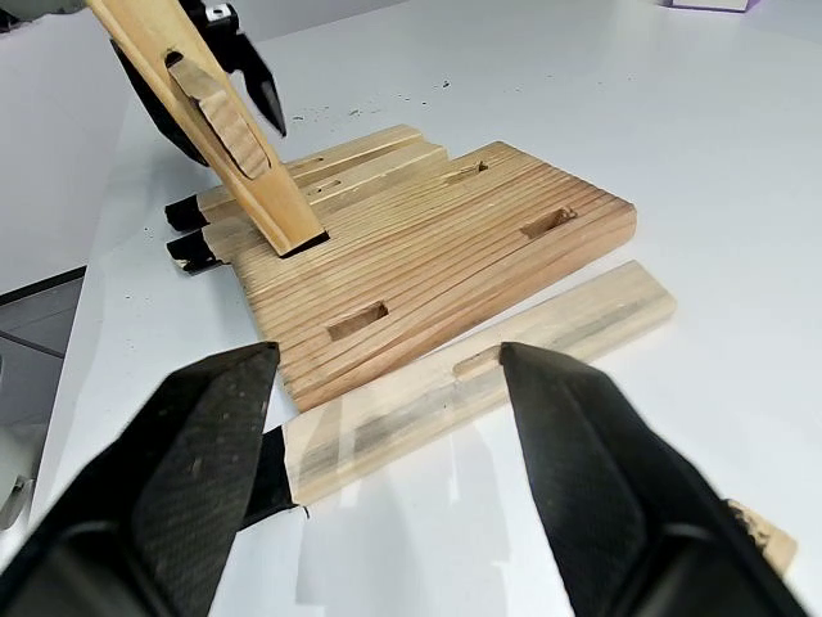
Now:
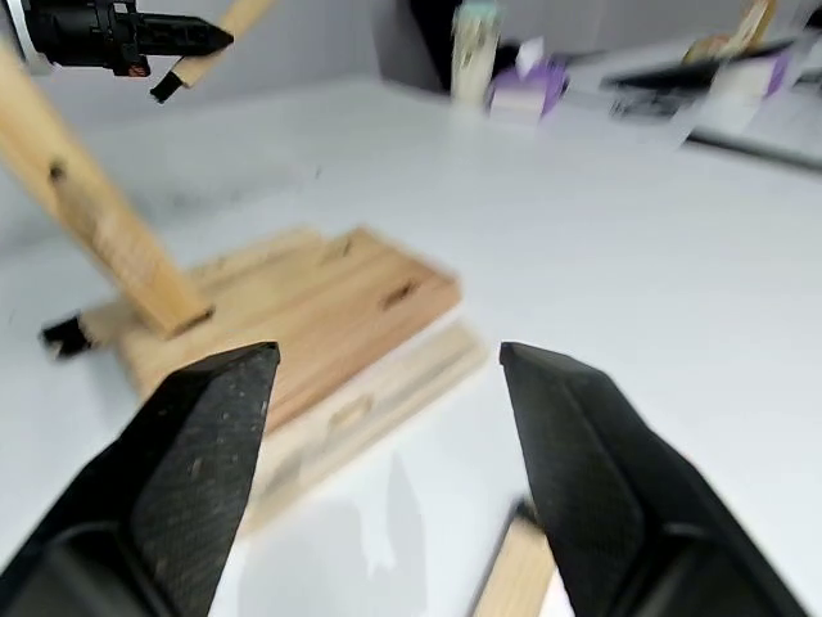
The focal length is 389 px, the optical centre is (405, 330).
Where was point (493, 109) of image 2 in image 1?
[676, 8]
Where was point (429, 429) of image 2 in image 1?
hidden
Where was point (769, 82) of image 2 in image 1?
out of view
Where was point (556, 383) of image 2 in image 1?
on the gripper
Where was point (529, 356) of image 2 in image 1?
on the gripper
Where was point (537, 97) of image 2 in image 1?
out of view
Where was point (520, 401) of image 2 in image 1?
on the gripper
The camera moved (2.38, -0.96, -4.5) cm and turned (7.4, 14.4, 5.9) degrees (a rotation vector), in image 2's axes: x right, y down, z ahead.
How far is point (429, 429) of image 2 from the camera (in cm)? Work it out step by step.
In image 1: hidden, so can't triangulate
Depth by eye ~ 23.3 cm
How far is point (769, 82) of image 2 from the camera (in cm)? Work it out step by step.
In image 1: out of view, so can't triangulate
Depth by eye ~ 65.2 cm
